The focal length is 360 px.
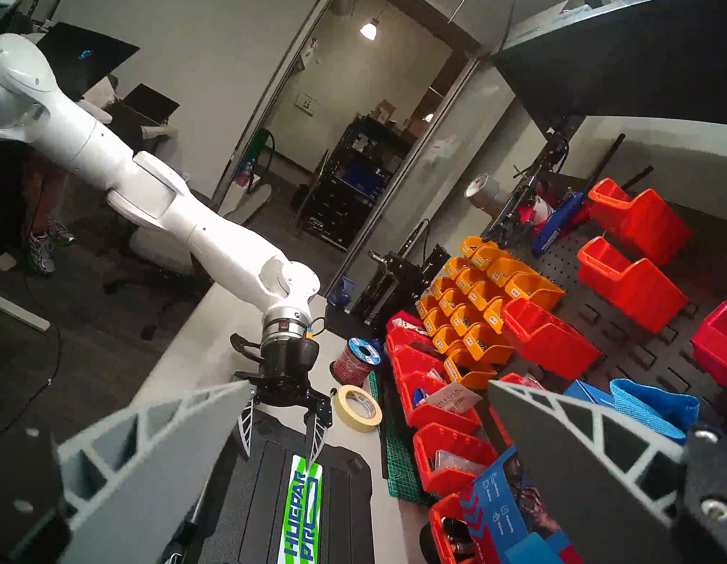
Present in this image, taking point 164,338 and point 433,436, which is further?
point 164,338

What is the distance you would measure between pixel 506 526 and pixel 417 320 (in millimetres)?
689

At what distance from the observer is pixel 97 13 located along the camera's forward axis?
184.1 cm

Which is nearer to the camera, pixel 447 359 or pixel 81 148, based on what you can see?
pixel 81 148

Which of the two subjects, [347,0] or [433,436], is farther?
[347,0]

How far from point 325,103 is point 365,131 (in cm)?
85.2

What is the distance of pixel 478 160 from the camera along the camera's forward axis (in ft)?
5.09

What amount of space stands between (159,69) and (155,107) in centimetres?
30.7

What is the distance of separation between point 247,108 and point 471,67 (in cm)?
149.6

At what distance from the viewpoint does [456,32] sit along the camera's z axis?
7.252ft

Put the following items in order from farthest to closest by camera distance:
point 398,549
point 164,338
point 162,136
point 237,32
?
point 162,136, point 237,32, point 164,338, point 398,549

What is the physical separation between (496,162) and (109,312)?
2.02 metres

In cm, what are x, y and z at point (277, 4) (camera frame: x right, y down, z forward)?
(-54.5, -175.4, 203.7)

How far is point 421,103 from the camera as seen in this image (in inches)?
194.59

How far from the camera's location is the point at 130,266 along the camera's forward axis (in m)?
2.14

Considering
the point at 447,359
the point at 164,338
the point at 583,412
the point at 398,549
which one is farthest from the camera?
the point at 164,338

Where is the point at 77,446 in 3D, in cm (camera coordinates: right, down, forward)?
(-5.7, 3.2, 6.0)

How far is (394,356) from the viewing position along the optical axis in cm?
85.1

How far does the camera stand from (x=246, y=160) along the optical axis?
266.8cm

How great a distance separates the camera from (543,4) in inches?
63.67

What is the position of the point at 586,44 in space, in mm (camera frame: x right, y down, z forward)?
(440, -473, 607)

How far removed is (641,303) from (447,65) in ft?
17.32

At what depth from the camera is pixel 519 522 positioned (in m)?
0.36
